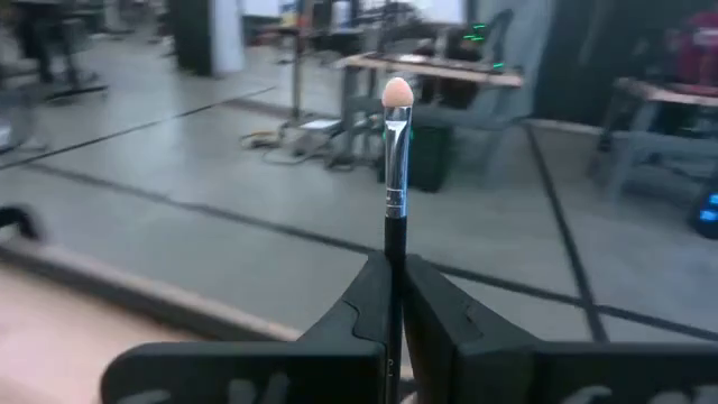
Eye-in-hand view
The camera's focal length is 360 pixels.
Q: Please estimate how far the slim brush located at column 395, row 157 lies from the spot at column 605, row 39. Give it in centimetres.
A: 486.0 centimetres.
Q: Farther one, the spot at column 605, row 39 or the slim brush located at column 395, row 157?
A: The spot at column 605, row 39.
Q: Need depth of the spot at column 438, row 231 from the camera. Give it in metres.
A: 2.198 metres.
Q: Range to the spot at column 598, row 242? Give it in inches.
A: 87.7 inches.
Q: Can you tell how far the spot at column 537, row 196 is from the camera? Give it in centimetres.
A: 275.7 centimetres.
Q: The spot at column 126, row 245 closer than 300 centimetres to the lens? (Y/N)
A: Y.
